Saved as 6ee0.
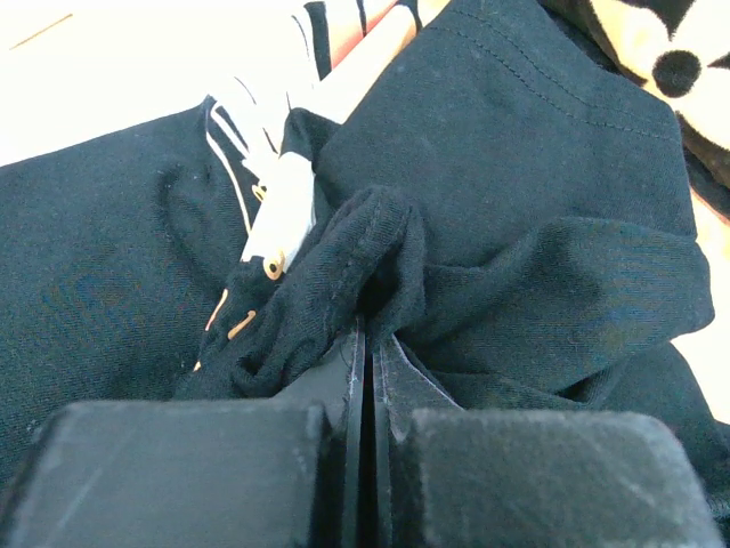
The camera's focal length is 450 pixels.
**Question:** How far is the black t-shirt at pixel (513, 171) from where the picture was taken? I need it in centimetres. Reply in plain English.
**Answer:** The camera's distance to the black t-shirt at pixel (513, 171) comes out to 16.5 centimetres.

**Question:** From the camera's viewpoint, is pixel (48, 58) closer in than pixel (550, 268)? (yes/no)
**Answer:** no

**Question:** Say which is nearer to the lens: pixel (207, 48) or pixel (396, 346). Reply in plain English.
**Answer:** Of pixel (207, 48) and pixel (396, 346), the shallower in depth is pixel (396, 346).

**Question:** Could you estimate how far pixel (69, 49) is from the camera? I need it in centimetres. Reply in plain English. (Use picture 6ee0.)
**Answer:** The camera depth at pixel (69, 49) is 31.0 centimetres.

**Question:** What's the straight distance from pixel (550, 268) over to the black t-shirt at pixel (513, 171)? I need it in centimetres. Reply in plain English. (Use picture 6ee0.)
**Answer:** Going straight from pixel (550, 268) to the black t-shirt at pixel (513, 171) covers 4.7 centimetres.

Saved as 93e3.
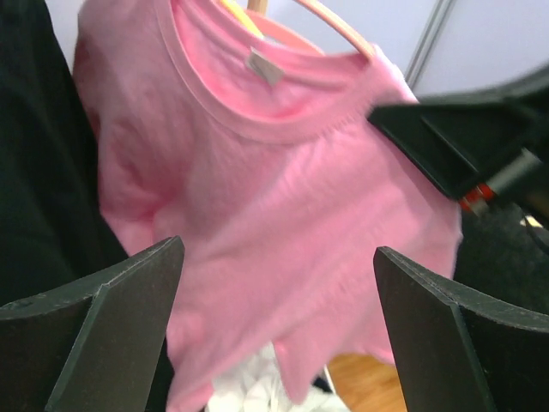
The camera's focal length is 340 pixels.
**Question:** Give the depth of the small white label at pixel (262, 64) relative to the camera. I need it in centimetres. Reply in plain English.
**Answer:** The depth of the small white label at pixel (262, 64) is 25.9 centimetres.

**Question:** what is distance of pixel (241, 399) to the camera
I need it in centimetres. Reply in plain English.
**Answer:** Pixel (241, 399) sits 39.2 centimetres from the camera.

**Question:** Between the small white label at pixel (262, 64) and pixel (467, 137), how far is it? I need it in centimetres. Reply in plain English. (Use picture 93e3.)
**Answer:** As the crow flies, pixel (467, 137) to the small white label at pixel (262, 64) is 15.5 centimetres.

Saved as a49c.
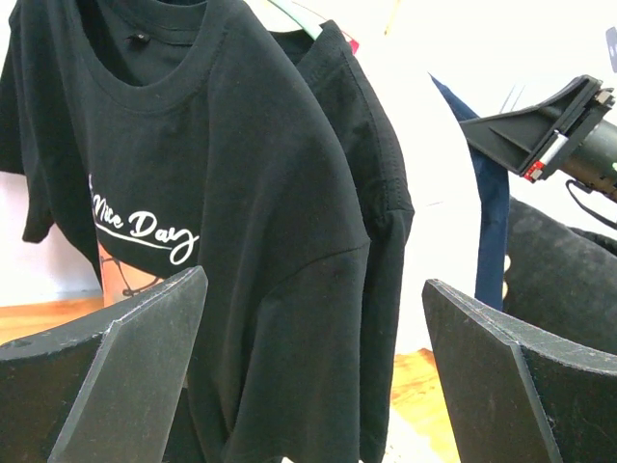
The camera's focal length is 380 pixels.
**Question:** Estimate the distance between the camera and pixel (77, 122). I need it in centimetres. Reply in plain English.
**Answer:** Pixel (77, 122) sits 34.3 centimetres from the camera.

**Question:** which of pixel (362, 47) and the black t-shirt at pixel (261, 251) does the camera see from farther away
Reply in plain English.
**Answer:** Given pixel (362, 47) and the black t-shirt at pixel (261, 251), the farther one from the lens is pixel (362, 47).

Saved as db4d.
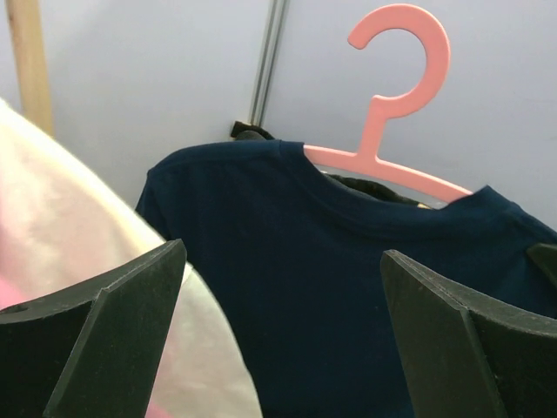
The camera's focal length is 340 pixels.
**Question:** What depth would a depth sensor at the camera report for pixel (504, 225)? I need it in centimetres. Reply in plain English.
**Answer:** Measured from the camera, pixel (504, 225) is 27.0 centimetres away.

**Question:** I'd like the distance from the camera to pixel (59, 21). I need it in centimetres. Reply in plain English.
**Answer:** Pixel (59, 21) has a depth from the camera of 45.2 centimetres.

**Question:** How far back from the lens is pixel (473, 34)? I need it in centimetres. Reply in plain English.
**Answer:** Pixel (473, 34) is at a depth of 56.5 centimetres.

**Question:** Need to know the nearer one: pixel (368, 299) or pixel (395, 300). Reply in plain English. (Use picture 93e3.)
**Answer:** Between pixel (368, 299) and pixel (395, 300), the lens is nearest to pixel (395, 300).

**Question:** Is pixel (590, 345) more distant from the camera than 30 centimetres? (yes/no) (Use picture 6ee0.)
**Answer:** no

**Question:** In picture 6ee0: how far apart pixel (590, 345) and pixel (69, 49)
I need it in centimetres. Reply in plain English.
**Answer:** distance from pixel (590, 345) to pixel (69, 49) is roughly 37.7 centimetres

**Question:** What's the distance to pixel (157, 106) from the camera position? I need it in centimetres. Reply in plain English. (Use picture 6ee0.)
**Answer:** From the lens, pixel (157, 106) is about 30.5 centimetres away.

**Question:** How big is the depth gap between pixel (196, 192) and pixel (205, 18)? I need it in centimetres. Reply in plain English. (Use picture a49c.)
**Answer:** Along the optical axis, pixel (196, 192) is offset behind pixel (205, 18) by 6.2 centimetres.

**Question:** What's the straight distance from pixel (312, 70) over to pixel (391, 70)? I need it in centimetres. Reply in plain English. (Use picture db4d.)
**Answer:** The vector from pixel (312, 70) to pixel (391, 70) has a length of 17.7 centimetres.

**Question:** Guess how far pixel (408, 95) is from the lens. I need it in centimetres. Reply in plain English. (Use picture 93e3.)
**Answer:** From the lens, pixel (408, 95) is about 22.5 centimetres away.

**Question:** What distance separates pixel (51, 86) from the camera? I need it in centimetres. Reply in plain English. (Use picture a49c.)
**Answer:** Pixel (51, 86) is at a depth of 35.5 centimetres.

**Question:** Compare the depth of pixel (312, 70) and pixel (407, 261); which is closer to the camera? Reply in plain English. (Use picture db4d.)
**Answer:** Of the two, pixel (312, 70) and pixel (407, 261), the one nearest the camera is pixel (407, 261).

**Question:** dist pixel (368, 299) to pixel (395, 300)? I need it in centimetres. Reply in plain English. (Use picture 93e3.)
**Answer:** The vector from pixel (368, 299) to pixel (395, 300) has a length of 17.6 centimetres.

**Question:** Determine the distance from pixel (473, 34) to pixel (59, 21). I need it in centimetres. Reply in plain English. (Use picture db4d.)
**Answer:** In the real scene, pixel (473, 34) and pixel (59, 21) are separated by 63.2 centimetres, point to point.

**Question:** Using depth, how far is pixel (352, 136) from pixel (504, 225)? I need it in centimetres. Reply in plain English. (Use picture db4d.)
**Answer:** The distance from pixel (352, 136) to pixel (504, 225) is 49.9 centimetres.

